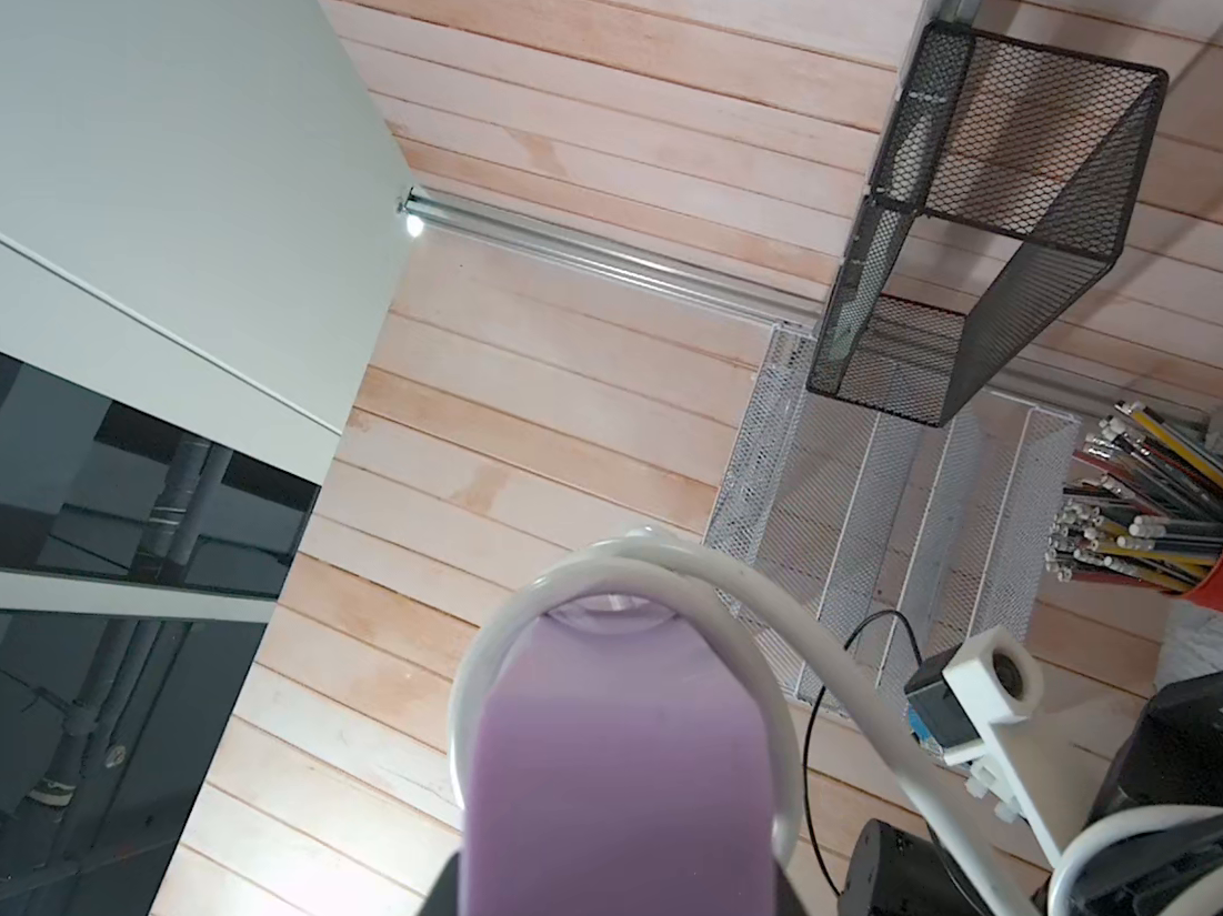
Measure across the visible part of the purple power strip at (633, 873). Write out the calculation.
True size ~ 3.3 cm
Edge pixels: (460, 873), (775, 873)
Size in pixels = 775 - 460 = 315 px
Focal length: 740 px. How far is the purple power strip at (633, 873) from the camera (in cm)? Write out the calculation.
Distance from the camera = focal length * true size / size in pixels = 740 * 3.3 / 315 = 7.8 cm
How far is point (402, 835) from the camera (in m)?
0.844
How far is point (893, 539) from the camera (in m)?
0.732
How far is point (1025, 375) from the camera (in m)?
0.783
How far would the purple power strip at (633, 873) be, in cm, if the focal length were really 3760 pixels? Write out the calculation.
Distance from the camera = focal length * true size / size in pixels = 3760 * 3.3 / 315 = 39.4 cm
